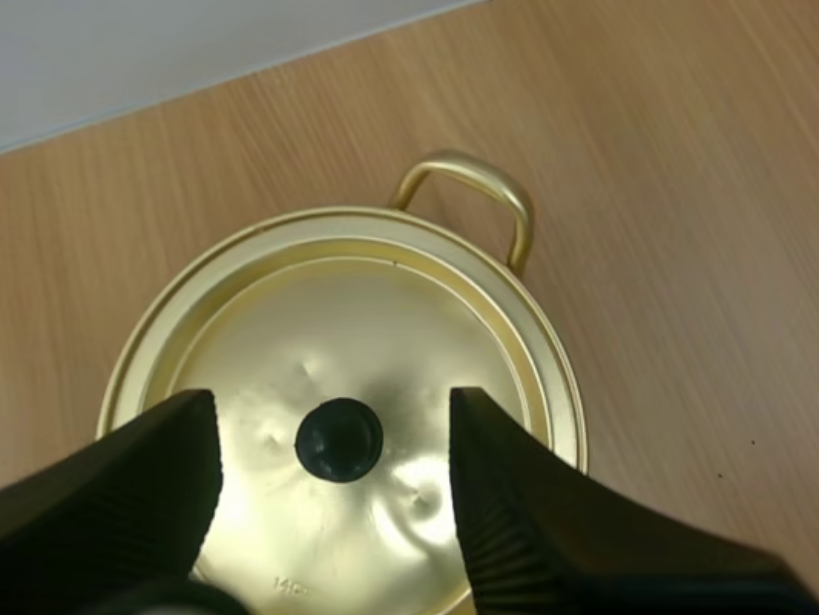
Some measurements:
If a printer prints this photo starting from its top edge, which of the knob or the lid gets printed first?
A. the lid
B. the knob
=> A
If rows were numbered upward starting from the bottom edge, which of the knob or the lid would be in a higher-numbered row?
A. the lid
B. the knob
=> A
